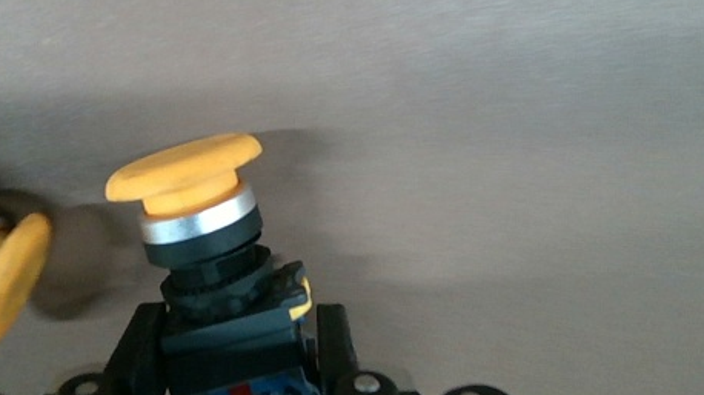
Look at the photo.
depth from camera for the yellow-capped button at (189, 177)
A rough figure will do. 13 centimetres.
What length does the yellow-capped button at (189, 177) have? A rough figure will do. 3 centimetres.
